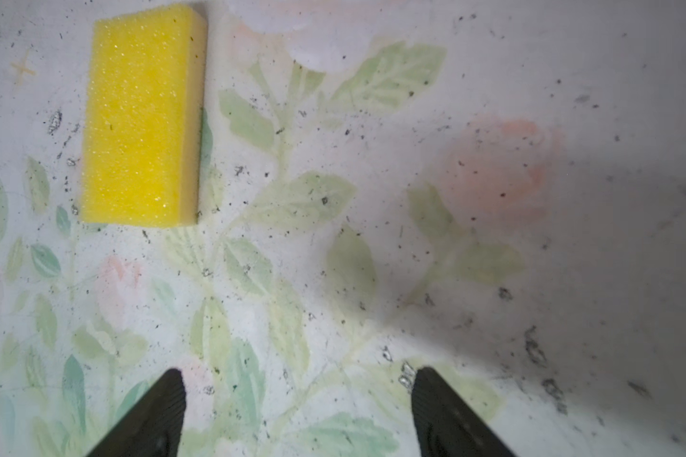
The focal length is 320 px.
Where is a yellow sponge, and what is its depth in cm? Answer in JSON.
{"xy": [140, 149], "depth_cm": 17.8}
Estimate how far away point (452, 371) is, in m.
0.139
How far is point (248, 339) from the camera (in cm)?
17.4
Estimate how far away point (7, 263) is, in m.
0.249
